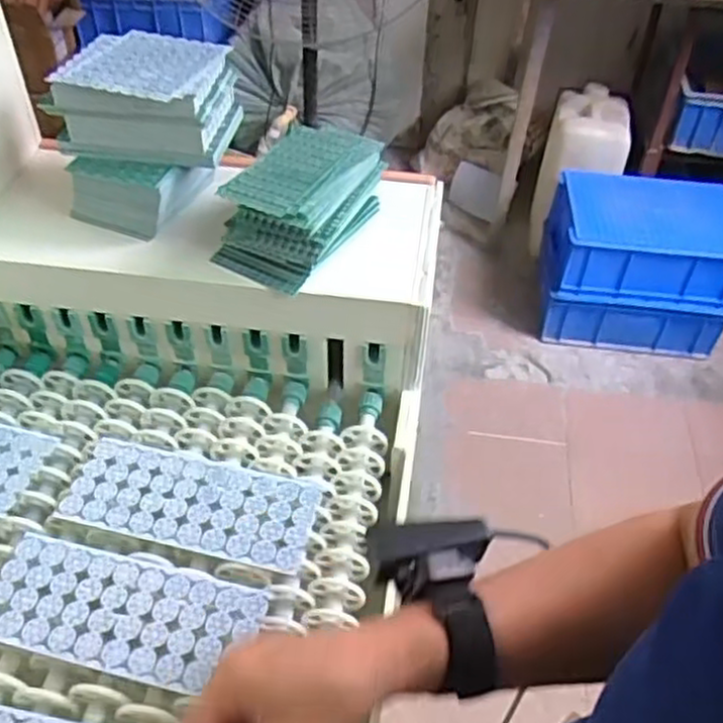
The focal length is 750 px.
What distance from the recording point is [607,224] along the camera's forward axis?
1861 millimetres

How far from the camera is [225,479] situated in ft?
1.978

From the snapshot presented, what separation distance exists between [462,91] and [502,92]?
23.5 cm

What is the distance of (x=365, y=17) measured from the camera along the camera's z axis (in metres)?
2.238

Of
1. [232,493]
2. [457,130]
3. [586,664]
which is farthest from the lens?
[457,130]

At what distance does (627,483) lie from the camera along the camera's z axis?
1.824 meters

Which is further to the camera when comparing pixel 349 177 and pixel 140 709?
pixel 349 177

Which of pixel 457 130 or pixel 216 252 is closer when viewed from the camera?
pixel 216 252

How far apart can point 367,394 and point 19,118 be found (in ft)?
1.443

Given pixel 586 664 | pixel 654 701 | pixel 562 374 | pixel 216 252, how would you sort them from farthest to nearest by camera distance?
pixel 562 374
pixel 216 252
pixel 586 664
pixel 654 701

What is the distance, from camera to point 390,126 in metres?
2.684

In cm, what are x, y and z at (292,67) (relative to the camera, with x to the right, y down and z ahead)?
(-22.1, -93.9, 239.9)

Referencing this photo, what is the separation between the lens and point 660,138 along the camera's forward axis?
7.246 ft

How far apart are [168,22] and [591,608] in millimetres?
2616

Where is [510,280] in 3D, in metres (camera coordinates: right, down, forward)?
(0.454, -0.248, 2.289)

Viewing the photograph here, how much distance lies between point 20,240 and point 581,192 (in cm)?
154.3

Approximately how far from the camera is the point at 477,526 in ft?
1.467

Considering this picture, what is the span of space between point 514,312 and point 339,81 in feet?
3.080

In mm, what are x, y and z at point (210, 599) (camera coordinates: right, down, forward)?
(-106, 168, 530)

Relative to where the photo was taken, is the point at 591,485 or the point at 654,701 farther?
the point at 591,485

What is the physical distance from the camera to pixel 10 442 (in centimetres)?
62.4

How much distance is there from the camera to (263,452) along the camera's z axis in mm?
640

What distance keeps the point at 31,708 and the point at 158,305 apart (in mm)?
329
